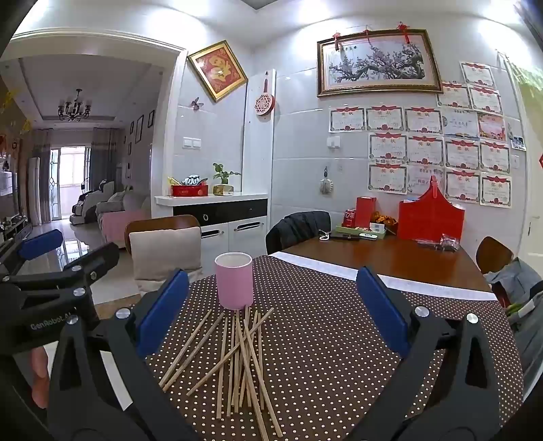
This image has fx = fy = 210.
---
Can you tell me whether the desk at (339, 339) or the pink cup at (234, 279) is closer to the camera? desk
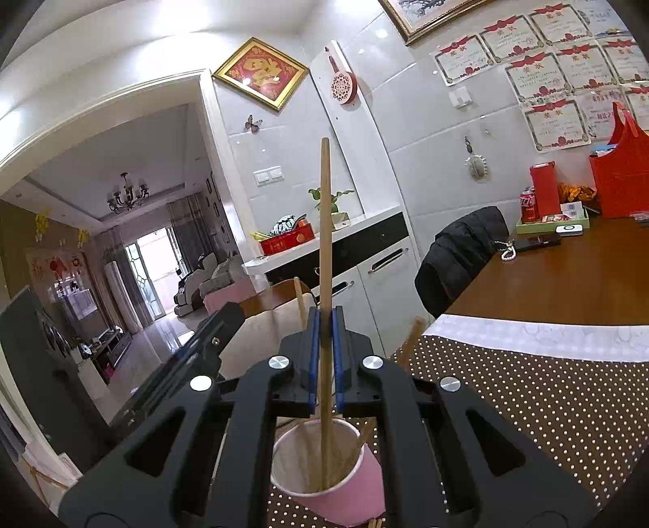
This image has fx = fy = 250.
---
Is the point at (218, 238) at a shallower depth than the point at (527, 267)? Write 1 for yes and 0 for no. 0
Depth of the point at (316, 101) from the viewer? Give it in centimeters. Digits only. 151.6
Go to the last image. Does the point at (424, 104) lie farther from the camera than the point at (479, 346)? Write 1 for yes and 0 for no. 1
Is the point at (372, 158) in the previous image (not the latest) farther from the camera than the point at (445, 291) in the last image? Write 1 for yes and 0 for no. 1
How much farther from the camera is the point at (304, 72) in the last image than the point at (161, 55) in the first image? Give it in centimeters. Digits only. 28.4
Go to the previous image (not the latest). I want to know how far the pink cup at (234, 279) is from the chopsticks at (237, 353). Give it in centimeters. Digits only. 15.8
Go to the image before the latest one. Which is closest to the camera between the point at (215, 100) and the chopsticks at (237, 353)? chopsticks at (237, 353)
